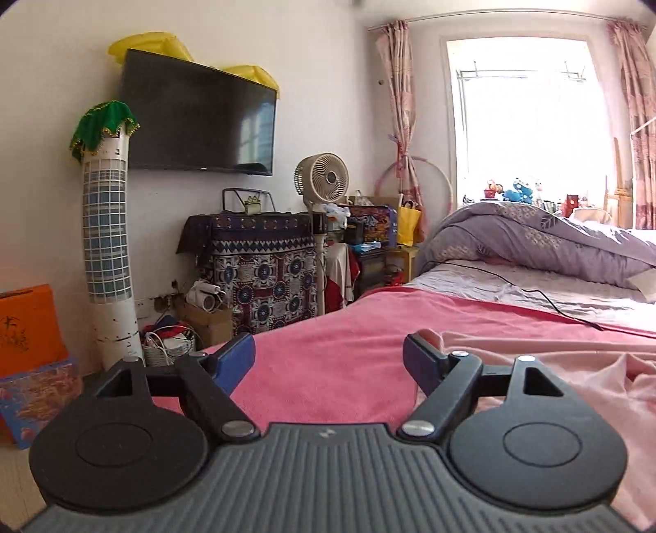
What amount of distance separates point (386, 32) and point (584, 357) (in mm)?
3041

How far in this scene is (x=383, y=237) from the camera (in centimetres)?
209.7

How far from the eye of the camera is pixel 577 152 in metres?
2.102

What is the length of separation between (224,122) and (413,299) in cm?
123.2

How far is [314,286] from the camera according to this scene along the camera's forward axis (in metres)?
1.649

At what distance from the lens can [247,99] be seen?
1.340m

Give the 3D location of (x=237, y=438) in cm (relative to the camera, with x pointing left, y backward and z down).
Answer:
(1.9, -5.5, 3.6)

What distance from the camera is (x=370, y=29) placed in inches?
92.02

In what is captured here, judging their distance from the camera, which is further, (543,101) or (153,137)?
(543,101)

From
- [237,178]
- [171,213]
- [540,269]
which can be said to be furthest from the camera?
[237,178]

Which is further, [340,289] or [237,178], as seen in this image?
[340,289]

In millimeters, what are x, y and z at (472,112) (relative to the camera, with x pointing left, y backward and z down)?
(-1525, -2722, -1651)

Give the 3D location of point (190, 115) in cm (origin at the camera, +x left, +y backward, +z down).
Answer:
(60.4, -111.0, -65.7)

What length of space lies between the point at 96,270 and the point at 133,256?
0.332 m

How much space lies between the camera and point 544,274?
32.22 inches

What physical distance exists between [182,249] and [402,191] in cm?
187.8

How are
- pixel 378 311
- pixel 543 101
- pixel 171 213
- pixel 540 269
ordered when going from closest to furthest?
pixel 378 311, pixel 540 269, pixel 171 213, pixel 543 101

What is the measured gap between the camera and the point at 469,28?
6.435 ft

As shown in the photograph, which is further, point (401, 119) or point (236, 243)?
point (401, 119)

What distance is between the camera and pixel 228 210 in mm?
1465

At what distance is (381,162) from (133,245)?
2194mm

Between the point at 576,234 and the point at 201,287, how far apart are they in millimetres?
1428

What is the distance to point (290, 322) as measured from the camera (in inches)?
60.61
